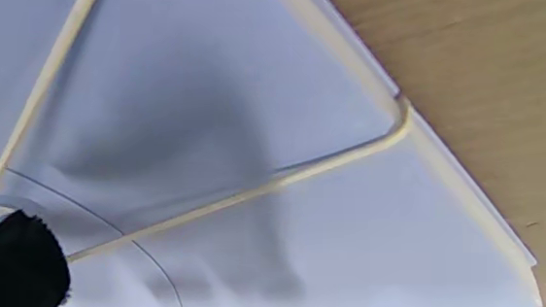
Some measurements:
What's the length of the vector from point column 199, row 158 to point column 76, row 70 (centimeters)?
About 3.4 centimeters.
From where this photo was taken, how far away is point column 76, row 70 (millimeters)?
The camera is 95 millimeters from point column 76, row 70.
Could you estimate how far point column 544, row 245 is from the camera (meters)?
About 0.208 meters from the camera.
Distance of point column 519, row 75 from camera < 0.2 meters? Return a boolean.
True
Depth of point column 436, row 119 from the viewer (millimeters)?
That's 142 millimeters.
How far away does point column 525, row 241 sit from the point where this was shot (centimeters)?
Its depth is about 20.5 centimeters.
